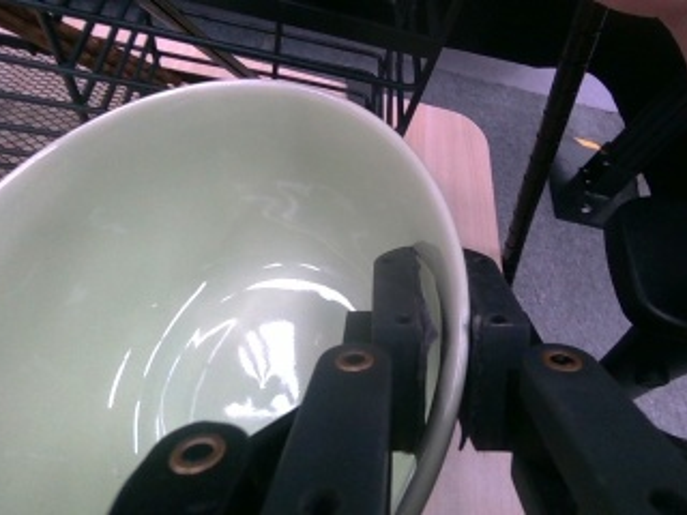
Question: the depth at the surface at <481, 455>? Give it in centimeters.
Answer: Roughly 20.3 centimeters from the viewpoint.

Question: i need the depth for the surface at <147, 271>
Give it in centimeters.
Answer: 14.2 centimeters.

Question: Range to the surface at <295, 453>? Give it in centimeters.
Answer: About 5.4 centimeters from the camera.

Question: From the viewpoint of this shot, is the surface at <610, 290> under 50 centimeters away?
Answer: No.

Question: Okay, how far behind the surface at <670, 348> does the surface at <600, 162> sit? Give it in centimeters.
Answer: It's 87.9 centimeters deeper.

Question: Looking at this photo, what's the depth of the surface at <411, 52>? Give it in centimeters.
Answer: 12.8 centimeters or so.

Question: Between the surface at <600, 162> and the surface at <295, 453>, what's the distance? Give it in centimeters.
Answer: Somewhere around 133.3 centimeters.

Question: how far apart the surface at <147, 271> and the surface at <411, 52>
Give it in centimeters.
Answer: The distance is about 9.8 centimeters.

